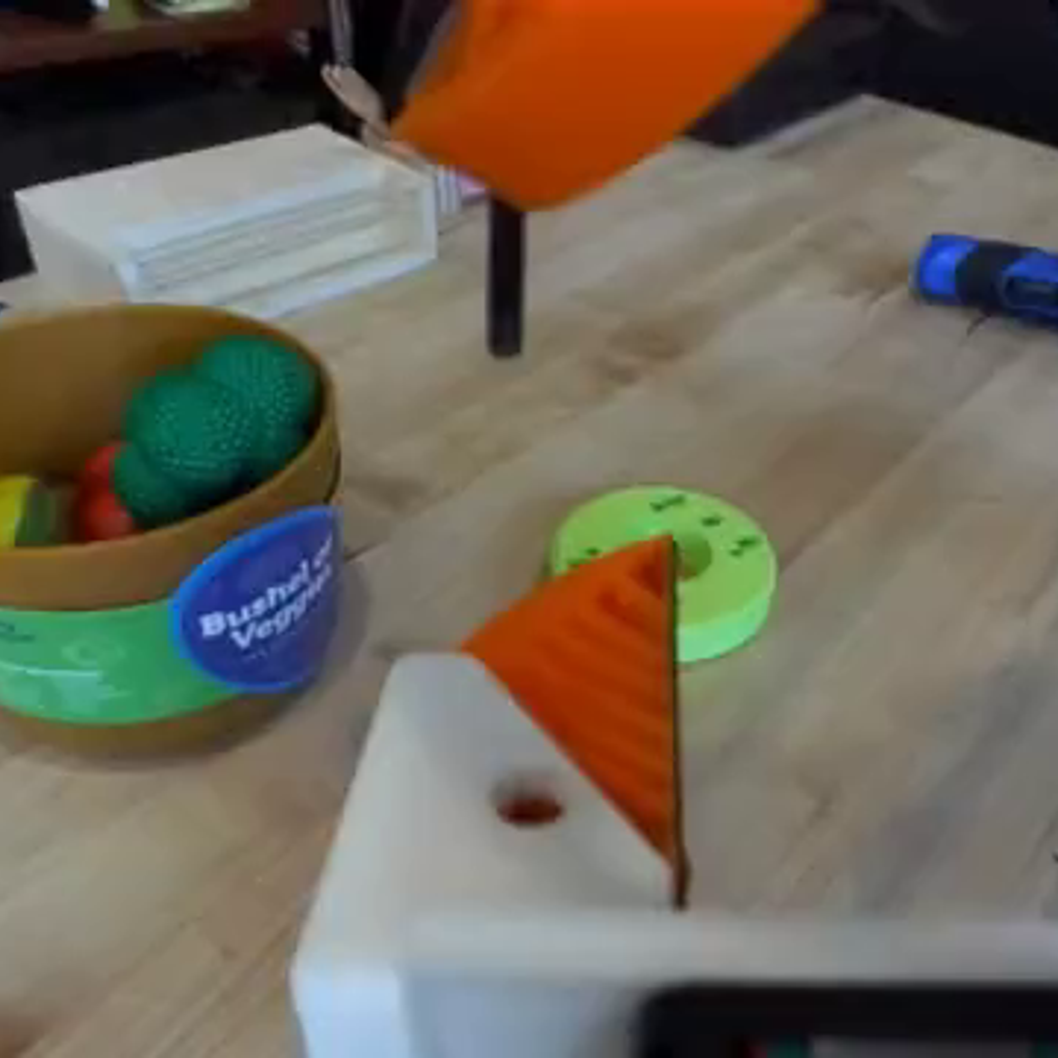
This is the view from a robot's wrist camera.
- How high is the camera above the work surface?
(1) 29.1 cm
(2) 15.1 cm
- (1) 29.1 cm
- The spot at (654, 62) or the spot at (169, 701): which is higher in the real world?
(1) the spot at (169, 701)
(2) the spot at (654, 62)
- (2) the spot at (654, 62)
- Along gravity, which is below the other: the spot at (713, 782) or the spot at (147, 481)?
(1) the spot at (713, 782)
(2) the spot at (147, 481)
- (1) the spot at (713, 782)
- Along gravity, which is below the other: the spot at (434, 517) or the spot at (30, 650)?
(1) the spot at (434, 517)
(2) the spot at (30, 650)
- (1) the spot at (434, 517)
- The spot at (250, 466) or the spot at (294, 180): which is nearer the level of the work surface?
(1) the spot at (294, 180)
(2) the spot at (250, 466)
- (1) the spot at (294, 180)
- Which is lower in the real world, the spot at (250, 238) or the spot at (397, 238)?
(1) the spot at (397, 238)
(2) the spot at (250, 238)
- (1) the spot at (397, 238)
